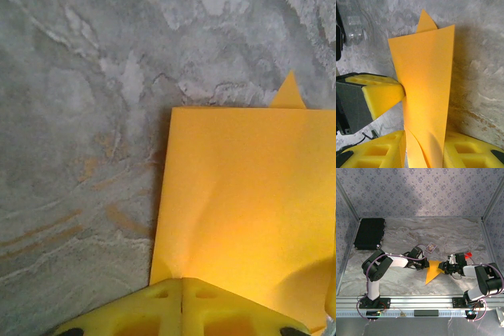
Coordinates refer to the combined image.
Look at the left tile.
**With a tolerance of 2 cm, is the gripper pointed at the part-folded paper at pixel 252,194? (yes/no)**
No

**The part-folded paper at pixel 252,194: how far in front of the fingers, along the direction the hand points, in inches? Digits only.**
0.8

